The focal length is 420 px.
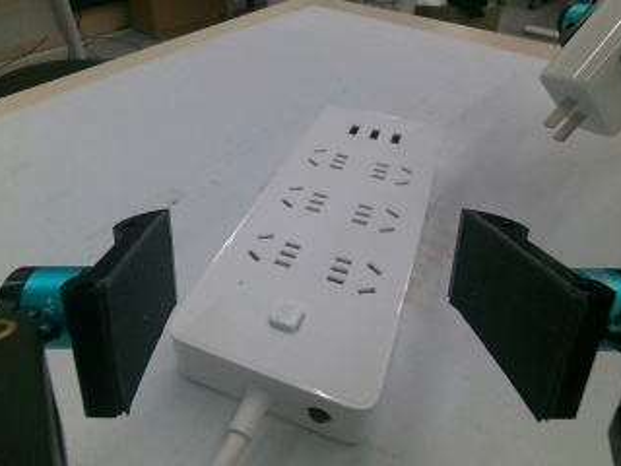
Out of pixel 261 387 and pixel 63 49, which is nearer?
pixel 261 387

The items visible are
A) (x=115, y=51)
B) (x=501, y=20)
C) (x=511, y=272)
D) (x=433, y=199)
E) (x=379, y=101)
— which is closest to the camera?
(x=511, y=272)

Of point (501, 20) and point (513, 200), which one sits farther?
point (501, 20)

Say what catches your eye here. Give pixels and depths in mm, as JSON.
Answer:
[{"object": "white power strip", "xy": [330, 241], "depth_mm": 208}, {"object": "white USB charger", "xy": [606, 63], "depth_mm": 195}]

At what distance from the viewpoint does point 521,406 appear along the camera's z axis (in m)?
0.184

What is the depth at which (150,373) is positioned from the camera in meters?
0.182

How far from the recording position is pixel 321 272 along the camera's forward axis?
0.632ft

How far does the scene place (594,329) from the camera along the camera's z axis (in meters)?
0.072

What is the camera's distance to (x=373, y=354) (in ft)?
0.536

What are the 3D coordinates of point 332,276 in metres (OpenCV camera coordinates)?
(0.010, 0.020, 0.191)

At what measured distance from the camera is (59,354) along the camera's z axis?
186 millimetres

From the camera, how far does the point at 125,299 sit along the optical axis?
0.246 ft

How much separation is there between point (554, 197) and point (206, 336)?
0.252m

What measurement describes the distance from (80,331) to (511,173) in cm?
31.2

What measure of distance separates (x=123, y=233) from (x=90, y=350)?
27 millimetres

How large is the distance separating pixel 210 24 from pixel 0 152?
2.747 metres

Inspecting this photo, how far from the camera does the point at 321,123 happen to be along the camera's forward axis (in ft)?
0.962

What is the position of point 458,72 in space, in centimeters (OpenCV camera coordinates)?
(15.3, -16.6, 45.0)
